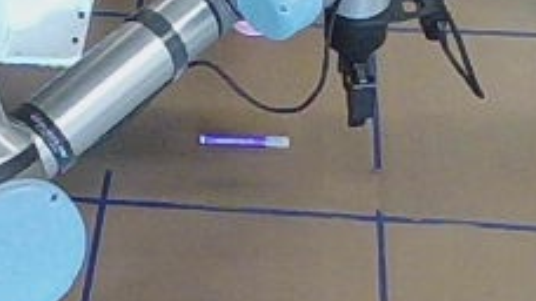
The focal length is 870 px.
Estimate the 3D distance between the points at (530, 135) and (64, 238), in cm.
88.9
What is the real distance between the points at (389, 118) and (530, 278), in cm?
33.2
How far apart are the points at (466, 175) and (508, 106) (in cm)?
16.1
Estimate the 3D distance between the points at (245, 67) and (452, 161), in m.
0.37
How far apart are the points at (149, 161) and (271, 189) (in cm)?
18.9
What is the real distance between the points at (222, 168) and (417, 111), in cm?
32.5
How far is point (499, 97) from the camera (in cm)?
137.4
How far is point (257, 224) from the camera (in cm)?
123.0
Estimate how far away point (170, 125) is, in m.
1.34
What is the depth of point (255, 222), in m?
1.23
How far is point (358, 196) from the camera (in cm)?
126.1
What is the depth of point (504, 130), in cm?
133.6
